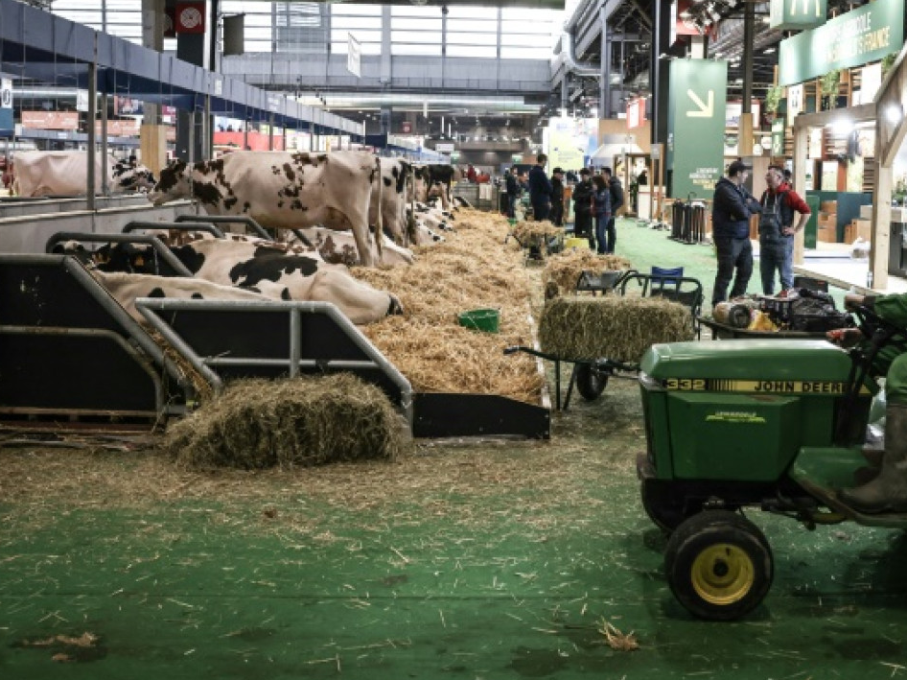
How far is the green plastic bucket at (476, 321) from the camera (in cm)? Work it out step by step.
Edges: (457, 320), (499, 320)
Actual size ≈ 35.3 cm
Size in the image = 499 − 457 = 42 px
Focal length ≈ 950 px
Distance from the camera = focal length × actual size / size in the image = 950 × 35.3 / 42 = 798.5 cm
